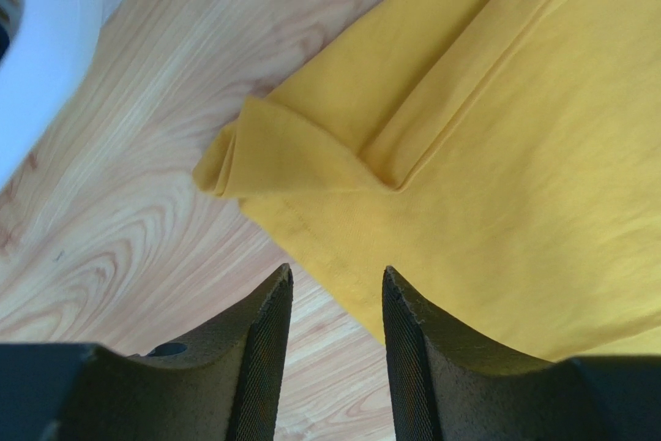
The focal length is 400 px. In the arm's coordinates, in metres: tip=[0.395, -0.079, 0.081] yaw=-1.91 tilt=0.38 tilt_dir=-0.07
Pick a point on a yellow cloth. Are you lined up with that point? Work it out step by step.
Yellow cloth: pixel (483, 150)
Going straight down, the gripper lands at: (352, 195)
Gap right in the image ~ 0.062 m
Gap up in the image ~ 0.027 m
Image right, in the arm's axes = (cos(yaw), sin(yaw)) = (cos(-1.91), sin(-1.91)) = (-0.333, -0.943)
Image up, in the arm's axes = (-sin(yaw), cos(yaw)) = (0.943, -0.333)
Move = gap right * image right + gap up * image up = 0.062 * (-0.333, -0.943) + 0.027 * (0.943, -0.333) = (0.005, -0.067) m
New position = tip + move = (0.395, -0.079) + (0.005, -0.067) = (0.400, -0.146) m
Distance to move = sqrt(0.005**2 + (-0.067)**2) = 0.067 m
Lined up (within 0.02 m)? 0.067 >= 0.02, so no
